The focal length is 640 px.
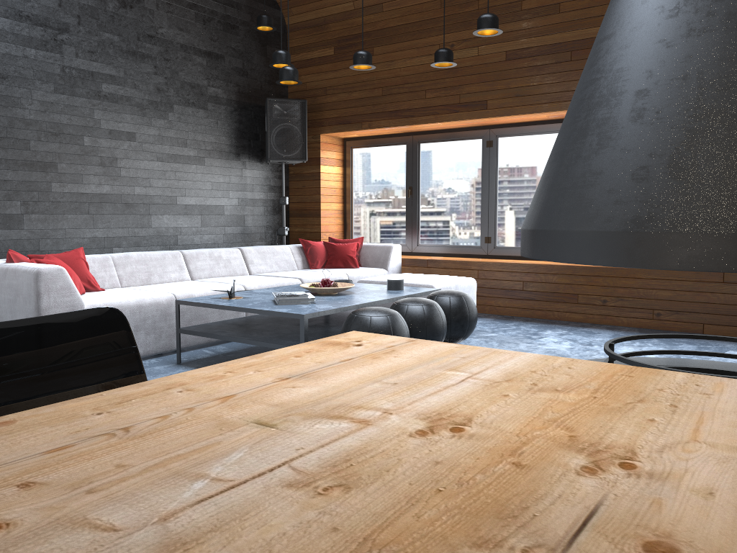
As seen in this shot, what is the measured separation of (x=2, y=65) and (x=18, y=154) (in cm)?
69

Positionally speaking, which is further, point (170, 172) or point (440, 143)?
point (440, 143)

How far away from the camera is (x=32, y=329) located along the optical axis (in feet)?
3.17

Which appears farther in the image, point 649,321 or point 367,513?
point 649,321

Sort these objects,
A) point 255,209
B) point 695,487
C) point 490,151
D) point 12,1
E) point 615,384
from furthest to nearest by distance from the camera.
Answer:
1. point 255,209
2. point 490,151
3. point 12,1
4. point 615,384
5. point 695,487

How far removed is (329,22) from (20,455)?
737 centimetres

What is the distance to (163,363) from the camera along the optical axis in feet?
14.0

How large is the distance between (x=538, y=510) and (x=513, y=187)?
6.44 meters

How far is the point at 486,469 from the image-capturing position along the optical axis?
631mm

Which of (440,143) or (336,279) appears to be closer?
(336,279)

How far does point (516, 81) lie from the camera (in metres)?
6.14

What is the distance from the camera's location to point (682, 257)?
1466 mm

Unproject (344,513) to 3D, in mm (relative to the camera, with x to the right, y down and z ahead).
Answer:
(-20, 200, 536)

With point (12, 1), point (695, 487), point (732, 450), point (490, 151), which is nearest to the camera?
point (695, 487)

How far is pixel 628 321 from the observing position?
5.71 meters

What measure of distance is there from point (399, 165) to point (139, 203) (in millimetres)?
2967

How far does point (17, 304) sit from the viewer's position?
3.85 m

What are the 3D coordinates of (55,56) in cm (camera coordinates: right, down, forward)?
(-266, -186, 542)

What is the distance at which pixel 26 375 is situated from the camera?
0.94 meters

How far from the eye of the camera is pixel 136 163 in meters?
6.11

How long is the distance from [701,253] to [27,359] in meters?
1.36

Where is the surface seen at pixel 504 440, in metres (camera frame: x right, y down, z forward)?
(0.15, 0.18, 0.71)

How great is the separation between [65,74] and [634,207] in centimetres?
535
